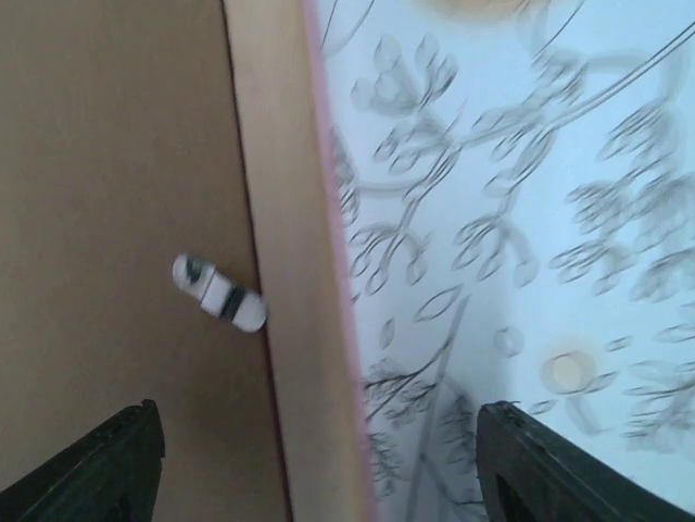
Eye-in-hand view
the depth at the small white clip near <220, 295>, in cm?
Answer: ~10.1 centimetres
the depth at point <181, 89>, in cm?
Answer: ~10.1 centimetres
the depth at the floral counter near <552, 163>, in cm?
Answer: ~10.2 centimetres
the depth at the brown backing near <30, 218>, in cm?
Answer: ~11.0 centimetres
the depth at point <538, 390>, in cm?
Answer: ~10.8 centimetres
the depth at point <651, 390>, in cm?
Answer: ~10.5 centimetres
